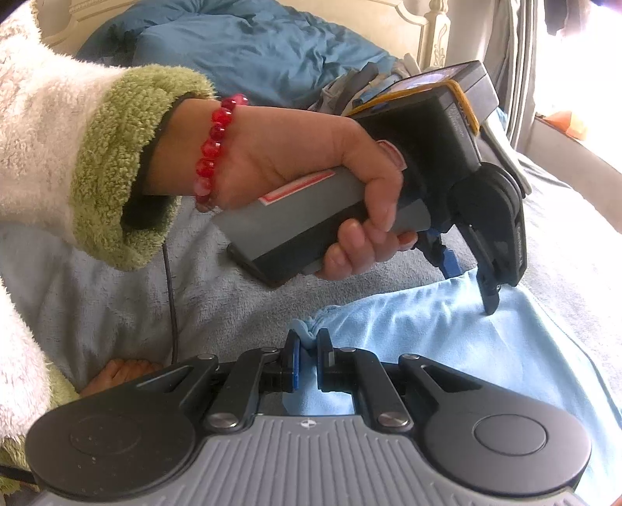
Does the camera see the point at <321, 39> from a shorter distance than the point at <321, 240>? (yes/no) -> No.
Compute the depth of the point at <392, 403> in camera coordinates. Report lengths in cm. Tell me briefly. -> The camera is 6.4 centimetres from the point at <392, 403>.
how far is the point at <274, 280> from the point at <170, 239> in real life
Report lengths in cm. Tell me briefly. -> Around 22.5 centimetres, point to point.
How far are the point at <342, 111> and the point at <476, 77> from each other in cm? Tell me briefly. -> ~31.2 centimetres
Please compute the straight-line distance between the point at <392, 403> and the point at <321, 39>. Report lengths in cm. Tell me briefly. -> About 84.4 centimetres, straight-line.
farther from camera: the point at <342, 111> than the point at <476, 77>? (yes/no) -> Yes.
